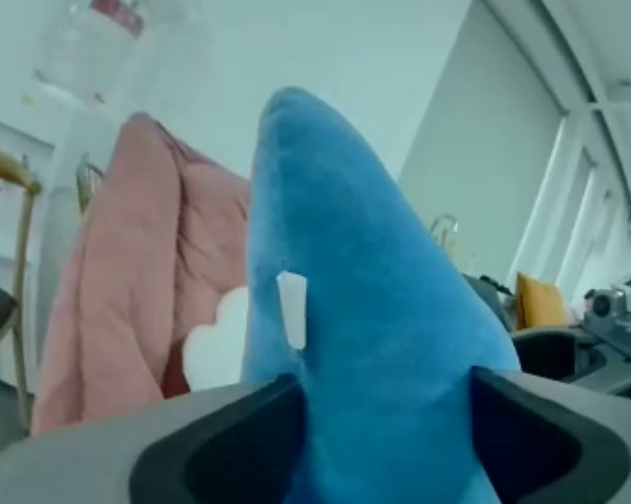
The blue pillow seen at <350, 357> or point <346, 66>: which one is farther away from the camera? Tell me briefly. For the blue pillow seen at <350, 357> versus point <346, 66>, the deeper object is point <346, 66>.
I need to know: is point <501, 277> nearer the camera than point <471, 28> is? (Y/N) N
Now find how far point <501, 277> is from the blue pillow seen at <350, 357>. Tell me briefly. As the crow flies, the blue pillow seen at <350, 357> to point <501, 277> is 2.302m.
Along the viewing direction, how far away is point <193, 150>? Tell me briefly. Looking through the camera, point <193, 150> is about 0.520m away.
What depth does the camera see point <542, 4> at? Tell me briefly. The estimated depth of point <542, 4> from the camera is 1.107m.
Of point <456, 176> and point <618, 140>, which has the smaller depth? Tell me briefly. Comparing point <456, 176> with point <618, 140>, the nearer to the camera is point <456, 176>.
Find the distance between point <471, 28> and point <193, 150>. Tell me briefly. The distance from point <471, 28> to point <193, 150> is 1.709m.
